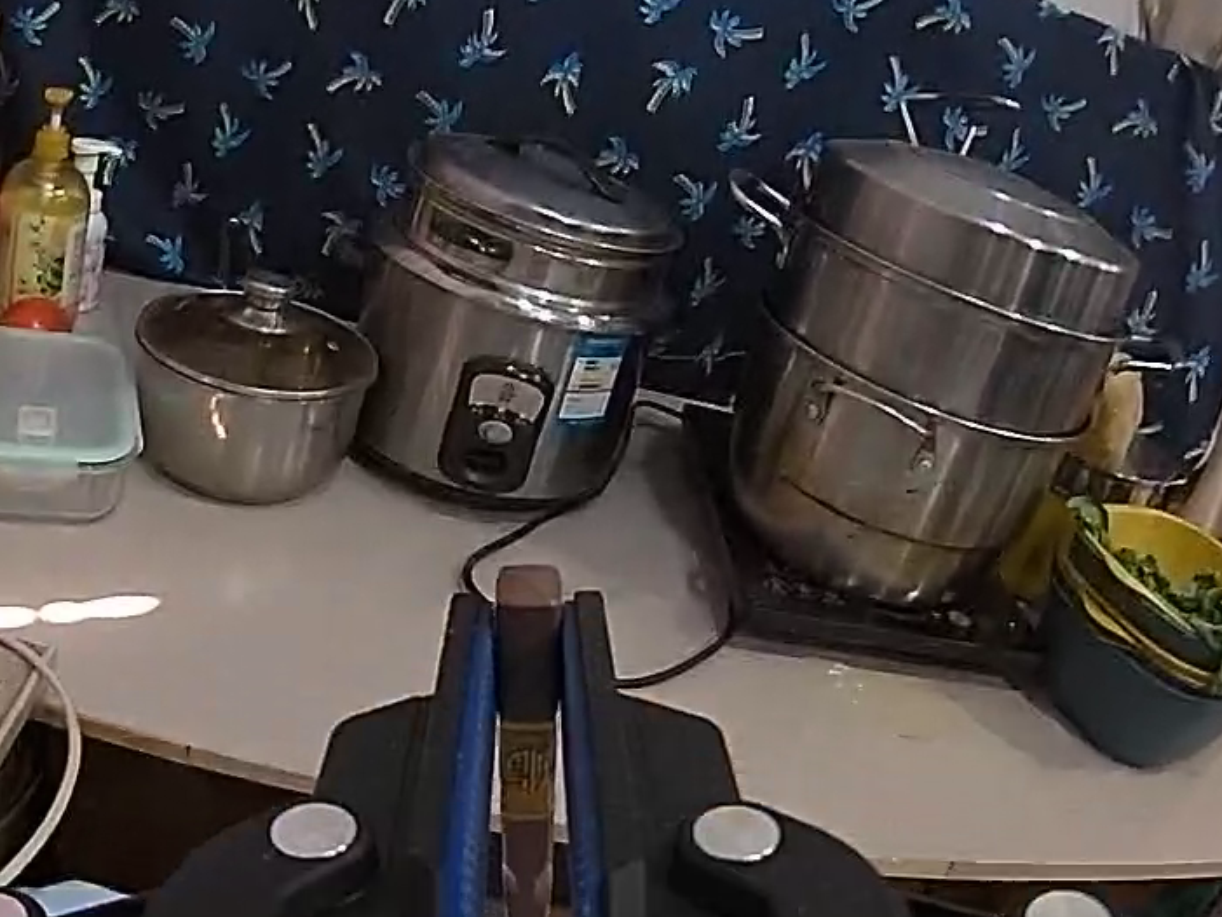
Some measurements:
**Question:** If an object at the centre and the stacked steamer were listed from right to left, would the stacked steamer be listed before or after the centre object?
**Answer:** before

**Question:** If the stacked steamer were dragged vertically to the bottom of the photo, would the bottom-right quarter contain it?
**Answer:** yes

